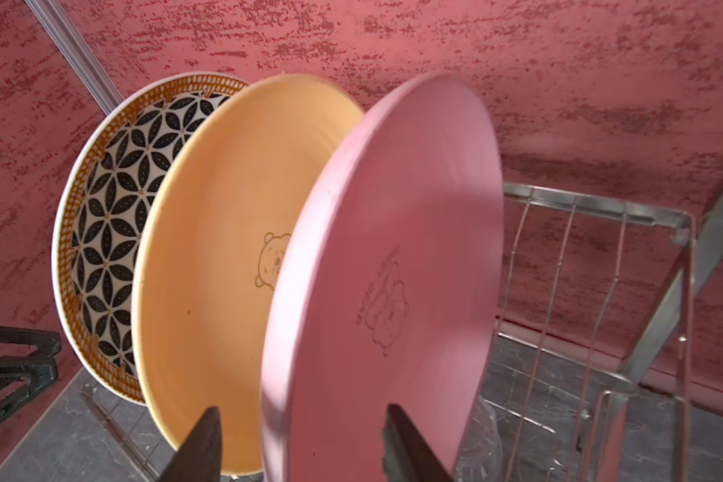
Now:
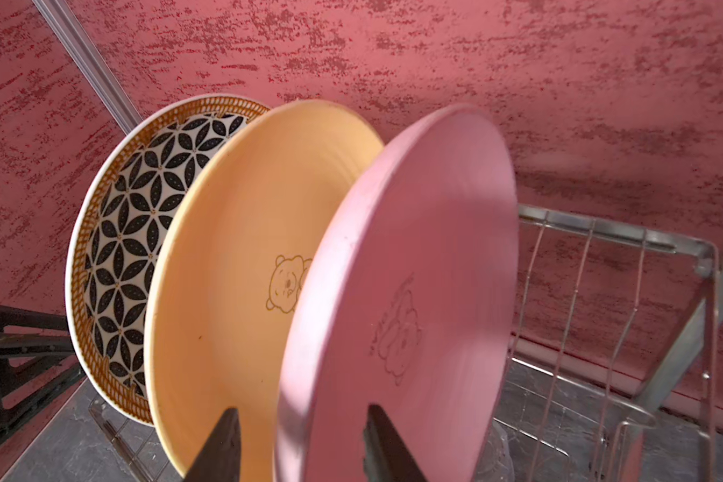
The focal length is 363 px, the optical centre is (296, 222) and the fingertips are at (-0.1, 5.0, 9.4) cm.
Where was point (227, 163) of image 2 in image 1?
[208, 139]
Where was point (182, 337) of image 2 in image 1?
[170, 315]
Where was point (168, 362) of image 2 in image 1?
[156, 340]
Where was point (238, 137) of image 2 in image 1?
[219, 112]
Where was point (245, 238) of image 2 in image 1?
[233, 214]
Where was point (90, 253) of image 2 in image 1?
[76, 231]
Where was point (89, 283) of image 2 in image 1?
[76, 261]
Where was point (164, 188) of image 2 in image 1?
[152, 168]
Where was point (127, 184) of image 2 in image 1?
[114, 162]
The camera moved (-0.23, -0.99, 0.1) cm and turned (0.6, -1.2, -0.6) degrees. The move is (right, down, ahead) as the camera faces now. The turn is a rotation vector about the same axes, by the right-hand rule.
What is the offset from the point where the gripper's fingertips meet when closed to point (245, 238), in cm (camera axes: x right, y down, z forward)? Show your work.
In image 1: (233, 214)
Lens distortion: small, but non-square pixels can throw off triangulation
Depth ≈ 18.8 cm
Right of the camera = (x - centre x) · depth / focal length = (245 - 296) · 18.8 / 363 = -2.6 cm
Down from the camera = (y - centre y) · depth / focal length = (238 - 222) · 18.8 / 363 = 0.8 cm
Offset = (right, down, depth) - fingertips = (-2.6, 0.8, 18.8) - (-0.1, 5.0, 9.4) = (-2.5, -4.2, 9.4) cm
Between the fingers? no
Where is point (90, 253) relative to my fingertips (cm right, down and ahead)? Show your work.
In image 1: (76, 231)
Lens distortion: small, but non-square pixels can throw off triangulation
Depth ≈ 18.4 cm
Right of the camera = (x - centre x) · depth / focal length = (90 - 296) · 18.4 / 363 = -10.4 cm
Down from the camera = (y - centre y) · depth / focal length = (253 - 222) · 18.4 / 363 = 1.6 cm
Offset = (right, down, depth) - fingertips = (-10.4, 1.6, 18.4) - (-0.1, 5.0, 9.4) = (-10.3, -3.4, 9.0) cm
Between the fingers? no
